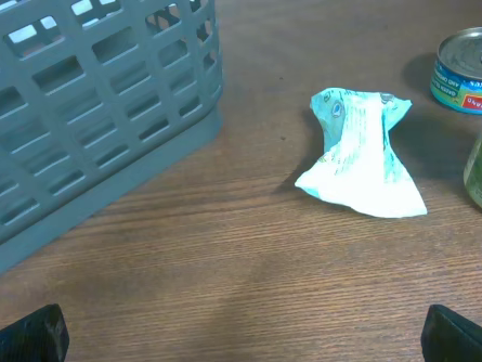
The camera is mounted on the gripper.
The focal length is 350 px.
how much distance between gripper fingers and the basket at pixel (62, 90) around 182 millimetres
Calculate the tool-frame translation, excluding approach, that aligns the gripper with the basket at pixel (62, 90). left 109 millimetres and up 41 millimetres
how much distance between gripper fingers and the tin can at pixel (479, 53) around 307 millimetres
